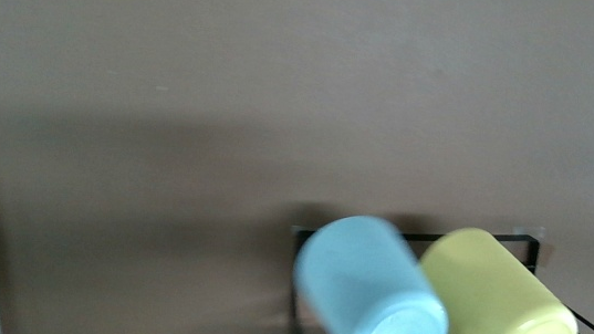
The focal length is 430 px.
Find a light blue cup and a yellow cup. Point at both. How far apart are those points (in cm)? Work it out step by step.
Light blue cup: at (361, 279), depth ≈ 25.5 cm
Yellow cup: at (510, 323), depth ≈ 26.7 cm
Gap across the image ≈ 10.0 cm
Depth gap = 26.7 - 25.5 = 1.2 cm
Distance = √(gap across the image² + depth gap²) = √(10.0² + 1.2²) = 10.1 cm
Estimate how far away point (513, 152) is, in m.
0.388
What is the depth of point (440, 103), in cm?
36.9
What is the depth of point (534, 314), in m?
0.265
